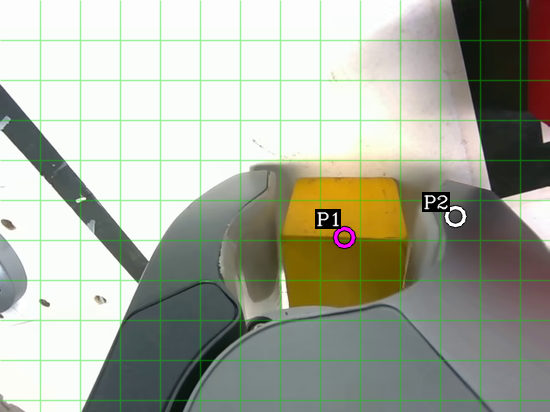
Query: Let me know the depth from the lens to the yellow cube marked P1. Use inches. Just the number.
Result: 4.2
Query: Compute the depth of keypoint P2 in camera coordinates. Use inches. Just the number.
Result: 3.2
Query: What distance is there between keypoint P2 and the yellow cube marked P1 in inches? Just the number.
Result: 1.3
